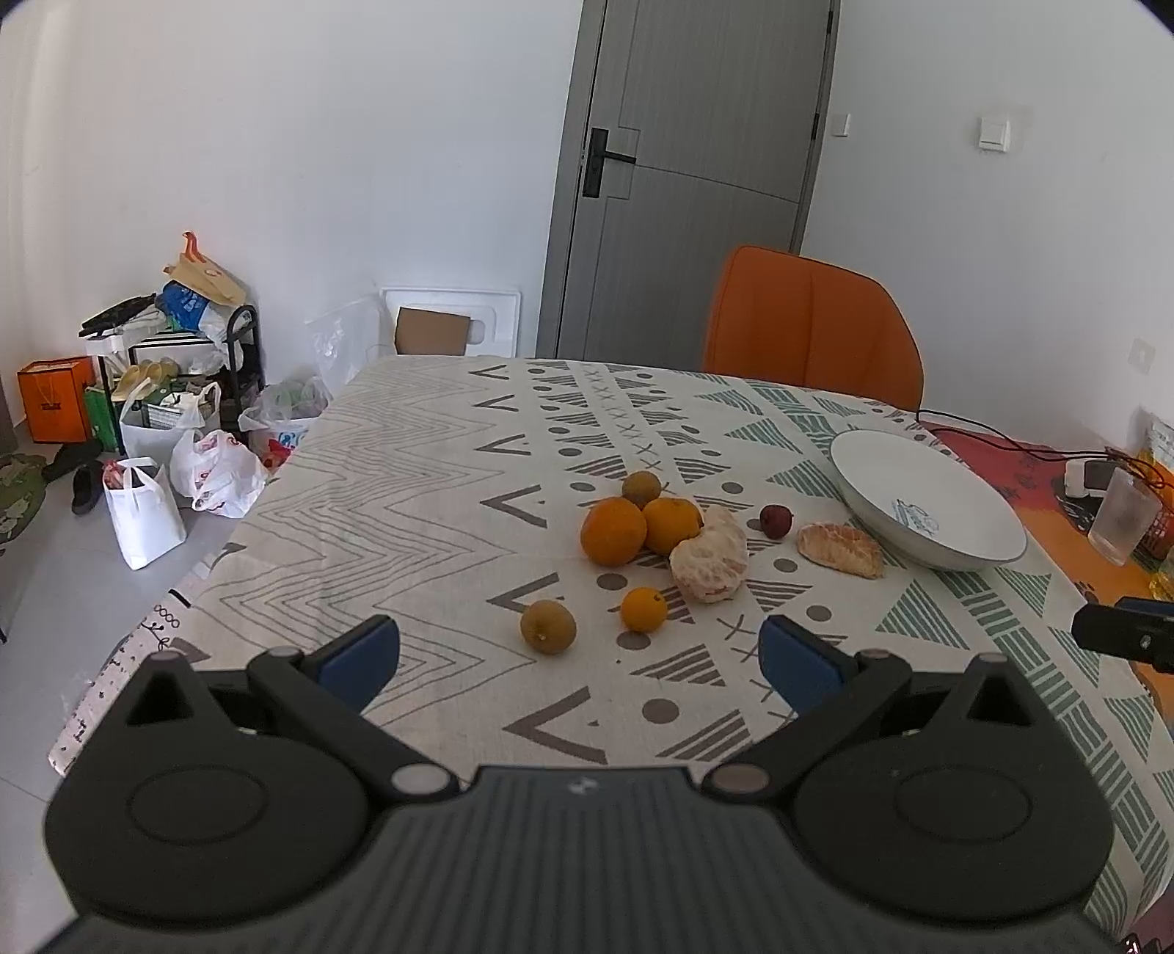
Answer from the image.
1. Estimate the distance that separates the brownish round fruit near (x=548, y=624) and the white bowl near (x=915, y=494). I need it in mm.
approx. 396 millimetres
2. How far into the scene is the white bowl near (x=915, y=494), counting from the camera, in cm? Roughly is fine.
approx. 46 centimetres
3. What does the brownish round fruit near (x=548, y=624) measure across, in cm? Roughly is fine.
approx. 3 centimetres
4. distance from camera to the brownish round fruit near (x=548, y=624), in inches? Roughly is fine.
approx. 10 inches
